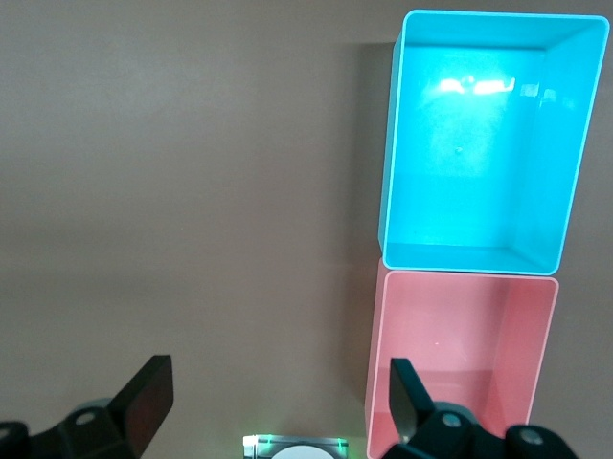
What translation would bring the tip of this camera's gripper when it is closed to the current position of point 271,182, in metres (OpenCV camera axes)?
(-0.047, -0.136, 0.416)

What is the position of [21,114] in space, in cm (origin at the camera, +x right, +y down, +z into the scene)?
(-43.9, -17.9, 56.1)

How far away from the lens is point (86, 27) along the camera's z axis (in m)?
0.53

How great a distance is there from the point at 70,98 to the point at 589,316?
906mm

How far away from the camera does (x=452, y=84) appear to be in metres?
0.54

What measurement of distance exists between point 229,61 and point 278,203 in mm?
221

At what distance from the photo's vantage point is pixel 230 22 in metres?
0.53

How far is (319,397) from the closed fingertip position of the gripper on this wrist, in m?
0.56

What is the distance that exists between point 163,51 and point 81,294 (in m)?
0.42

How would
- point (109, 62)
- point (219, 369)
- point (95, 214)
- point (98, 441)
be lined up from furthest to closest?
point (219, 369) > point (95, 214) > point (109, 62) > point (98, 441)

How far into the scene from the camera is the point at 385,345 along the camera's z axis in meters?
0.64

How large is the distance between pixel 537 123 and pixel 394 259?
0.30 metres

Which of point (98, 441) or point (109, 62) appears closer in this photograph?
point (98, 441)

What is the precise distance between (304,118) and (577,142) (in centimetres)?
36.6

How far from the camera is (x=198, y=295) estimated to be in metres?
0.62

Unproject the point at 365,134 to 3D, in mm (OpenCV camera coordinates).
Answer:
(85, -146, 561)

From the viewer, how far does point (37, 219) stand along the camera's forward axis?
1.964 feet

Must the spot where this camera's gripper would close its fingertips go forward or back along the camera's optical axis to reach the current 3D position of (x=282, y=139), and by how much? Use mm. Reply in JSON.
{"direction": "forward", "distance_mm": 401}

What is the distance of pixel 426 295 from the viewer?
61.5cm

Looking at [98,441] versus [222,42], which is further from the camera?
[222,42]

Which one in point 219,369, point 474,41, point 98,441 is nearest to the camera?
point 98,441

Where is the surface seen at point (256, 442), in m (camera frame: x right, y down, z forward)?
(-0.099, 0.398, 0.692)

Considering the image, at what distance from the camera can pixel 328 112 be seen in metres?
0.55

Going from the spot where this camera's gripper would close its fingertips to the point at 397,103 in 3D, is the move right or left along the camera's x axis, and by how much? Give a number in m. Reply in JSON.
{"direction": "right", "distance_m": 0.121}

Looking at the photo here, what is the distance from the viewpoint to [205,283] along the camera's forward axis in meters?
0.62

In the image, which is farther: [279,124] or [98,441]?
[279,124]

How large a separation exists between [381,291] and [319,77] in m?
0.33
